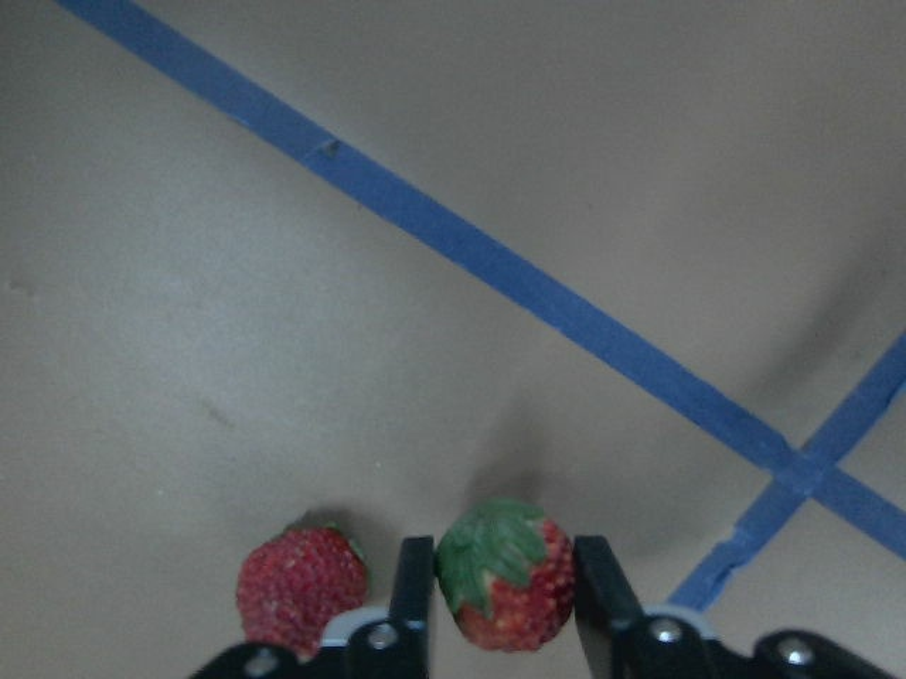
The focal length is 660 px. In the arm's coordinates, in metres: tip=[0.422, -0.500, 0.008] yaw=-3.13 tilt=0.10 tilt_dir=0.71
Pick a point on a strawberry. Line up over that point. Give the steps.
Strawberry: at (504, 558)
Going straight down, the gripper lands at: (505, 578)
Offset right in the picture ~ 0.000 m
Offset up in the picture ~ 0.017 m
Picture right, in the arm's axes = (cos(yaw), sin(yaw)) = (cos(-3.13), sin(-3.13)) = (-1.000, -0.012)
Picture up, in the arm's axes = (-sin(yaw), cos(yaw)) = (0.012, -1.000)
Move = offset right * picture right + offset up * picture up = 0.000 * (-1.000, -0.012) + 0.017 * (0.012, -1.000) = (0.000, -0.017) m
Goal = tip + move = (0.422, -0.500) + (0.000, -0.017) = (0.422, -0.517) m
Length of the move = sqrt(0.000**2 + (-0.017)**2) = 0.017 m
Lined up before the move (within 0.02 m)? 0.017 < 0.02, so yes
